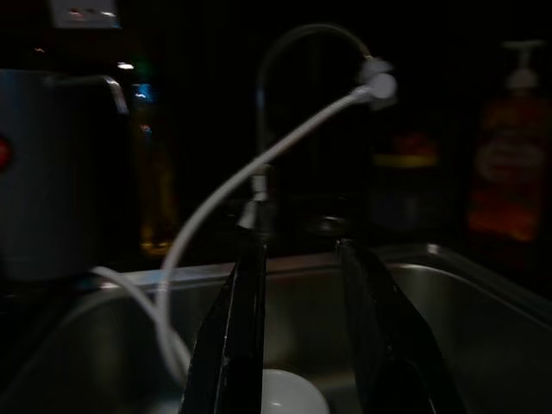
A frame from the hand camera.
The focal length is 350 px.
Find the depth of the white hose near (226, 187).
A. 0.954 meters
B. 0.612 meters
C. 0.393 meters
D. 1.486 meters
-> C
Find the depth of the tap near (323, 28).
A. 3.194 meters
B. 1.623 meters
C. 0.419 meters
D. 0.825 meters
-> C
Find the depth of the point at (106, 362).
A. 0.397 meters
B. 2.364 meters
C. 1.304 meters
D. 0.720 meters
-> A
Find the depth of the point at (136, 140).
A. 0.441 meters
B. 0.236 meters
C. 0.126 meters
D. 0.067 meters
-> A
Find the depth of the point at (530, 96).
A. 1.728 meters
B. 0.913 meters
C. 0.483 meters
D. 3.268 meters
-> C
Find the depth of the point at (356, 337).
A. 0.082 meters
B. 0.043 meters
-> A
